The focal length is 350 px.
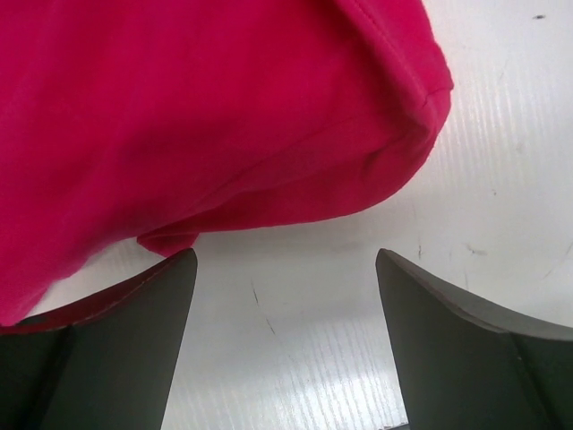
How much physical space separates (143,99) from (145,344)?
9.9 cm

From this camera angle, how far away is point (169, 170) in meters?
0.147

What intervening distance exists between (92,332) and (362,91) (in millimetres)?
129

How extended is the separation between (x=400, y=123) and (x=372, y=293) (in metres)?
0.080

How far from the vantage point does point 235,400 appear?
0.175 meters

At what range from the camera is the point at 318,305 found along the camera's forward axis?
0.170 meters

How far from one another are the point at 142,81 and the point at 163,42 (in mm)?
18

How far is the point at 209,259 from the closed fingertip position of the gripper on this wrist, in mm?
38

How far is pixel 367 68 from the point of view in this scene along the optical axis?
0.476 ft

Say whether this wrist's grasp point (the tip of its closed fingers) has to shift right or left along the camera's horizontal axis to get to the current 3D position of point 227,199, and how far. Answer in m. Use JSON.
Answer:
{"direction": "left", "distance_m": 0.025}

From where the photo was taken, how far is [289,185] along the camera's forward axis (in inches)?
6.02

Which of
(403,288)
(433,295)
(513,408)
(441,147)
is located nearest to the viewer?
(513,408)

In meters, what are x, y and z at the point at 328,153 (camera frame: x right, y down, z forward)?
(0.017, -0.028, 0.148)

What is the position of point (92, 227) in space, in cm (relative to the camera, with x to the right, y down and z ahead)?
(-8.4, 0.3, 14.9)

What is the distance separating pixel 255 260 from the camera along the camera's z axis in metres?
0.166

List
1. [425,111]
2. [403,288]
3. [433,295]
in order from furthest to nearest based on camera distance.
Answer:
[425,111] → [403,288] → [433,295]

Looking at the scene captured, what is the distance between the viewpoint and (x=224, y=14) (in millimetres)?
143

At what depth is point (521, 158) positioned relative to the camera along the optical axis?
165 millimetres

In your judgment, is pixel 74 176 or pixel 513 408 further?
pixel 74 176

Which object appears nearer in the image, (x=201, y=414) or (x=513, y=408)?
(x=513, y=408)

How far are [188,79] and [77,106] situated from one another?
0.049 m

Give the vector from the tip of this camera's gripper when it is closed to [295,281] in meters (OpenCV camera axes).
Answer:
(0.005, 0.012, 0.019)

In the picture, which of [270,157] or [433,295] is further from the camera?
[270,157]

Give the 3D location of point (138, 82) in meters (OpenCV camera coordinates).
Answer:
(-0.063, -0.057, 0.145)

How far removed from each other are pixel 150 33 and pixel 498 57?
0.507ft

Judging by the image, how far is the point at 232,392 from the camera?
0.174 m

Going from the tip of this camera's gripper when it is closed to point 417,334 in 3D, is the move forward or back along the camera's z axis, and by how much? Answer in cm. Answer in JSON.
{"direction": "back", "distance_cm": 4.4}
